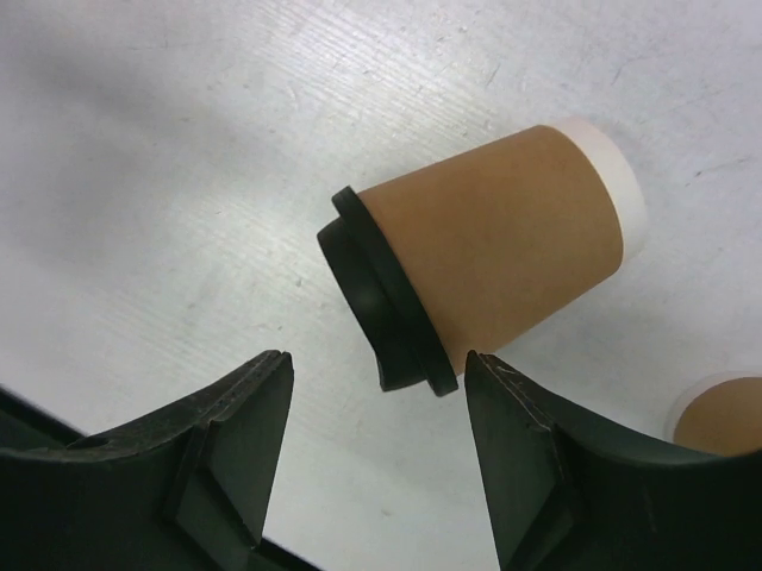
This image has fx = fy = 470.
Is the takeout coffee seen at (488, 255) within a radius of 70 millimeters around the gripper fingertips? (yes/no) Yes.
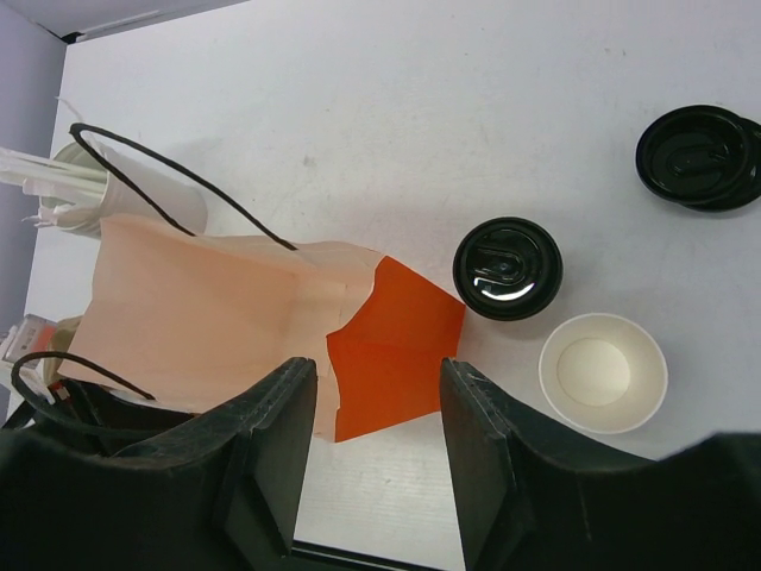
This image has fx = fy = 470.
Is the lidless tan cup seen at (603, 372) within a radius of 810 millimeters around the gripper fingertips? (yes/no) Yes.
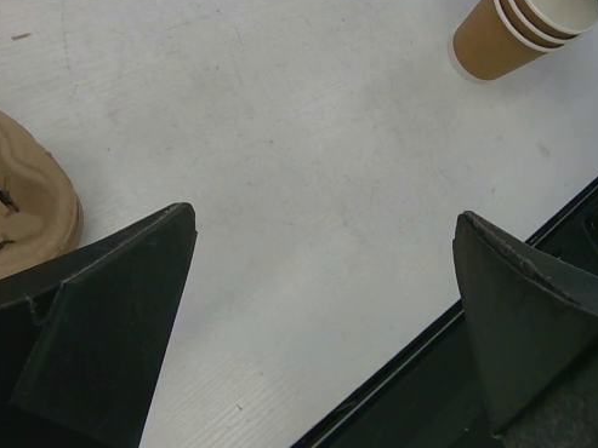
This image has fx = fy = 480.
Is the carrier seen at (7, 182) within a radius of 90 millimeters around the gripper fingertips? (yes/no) No.
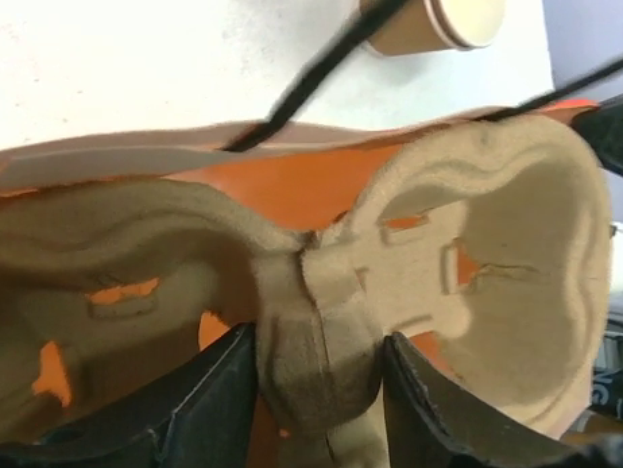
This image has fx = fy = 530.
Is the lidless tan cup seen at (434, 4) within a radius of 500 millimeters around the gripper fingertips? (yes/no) Yes.
